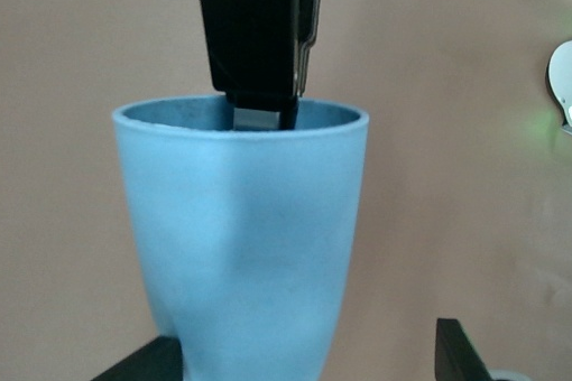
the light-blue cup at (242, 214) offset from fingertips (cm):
1.7 left, 5.5 up, 3.0 back
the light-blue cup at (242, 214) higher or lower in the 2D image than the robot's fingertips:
higher
